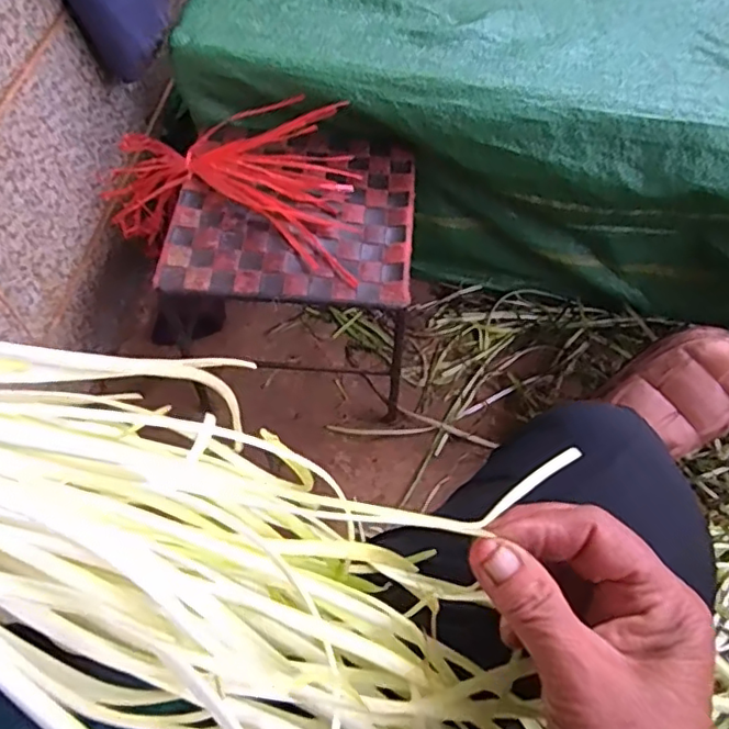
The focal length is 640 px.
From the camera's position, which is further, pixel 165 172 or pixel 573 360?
pixel 573 360

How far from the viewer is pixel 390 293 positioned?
0.601 m

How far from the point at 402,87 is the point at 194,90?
218mm

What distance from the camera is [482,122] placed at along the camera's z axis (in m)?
0.638

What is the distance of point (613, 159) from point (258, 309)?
47.5 centimetres

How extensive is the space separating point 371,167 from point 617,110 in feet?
0.851

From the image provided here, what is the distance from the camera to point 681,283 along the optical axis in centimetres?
76.7

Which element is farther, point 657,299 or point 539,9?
point 657,299

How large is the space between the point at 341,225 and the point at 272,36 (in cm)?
21.8

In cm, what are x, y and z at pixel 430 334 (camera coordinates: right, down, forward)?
(9.0, -4.1, 84.9)

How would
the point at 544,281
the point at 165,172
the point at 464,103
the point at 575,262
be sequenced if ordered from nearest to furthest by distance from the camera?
the point at 464,103 < the point at 165,172 < the point at 575,262 < the point at 544,281

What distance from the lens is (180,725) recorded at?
238mm

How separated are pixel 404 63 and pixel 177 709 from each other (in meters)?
0.608

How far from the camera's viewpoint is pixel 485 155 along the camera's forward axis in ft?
2.178

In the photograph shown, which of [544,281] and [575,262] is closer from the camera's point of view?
[575,262]

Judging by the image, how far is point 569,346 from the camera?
837 mm

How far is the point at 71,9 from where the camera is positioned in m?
0.660

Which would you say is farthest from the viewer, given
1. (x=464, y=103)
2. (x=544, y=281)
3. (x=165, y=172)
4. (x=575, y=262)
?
(x=544, y=281)

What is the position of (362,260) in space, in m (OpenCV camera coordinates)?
(-0.001, -0.102, 0.624)

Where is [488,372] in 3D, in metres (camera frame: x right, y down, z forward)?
(0.161, 0.010, 0.823)

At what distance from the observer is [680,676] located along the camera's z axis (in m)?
0.207

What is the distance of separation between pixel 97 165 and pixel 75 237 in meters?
0.092

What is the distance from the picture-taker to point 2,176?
593 mm
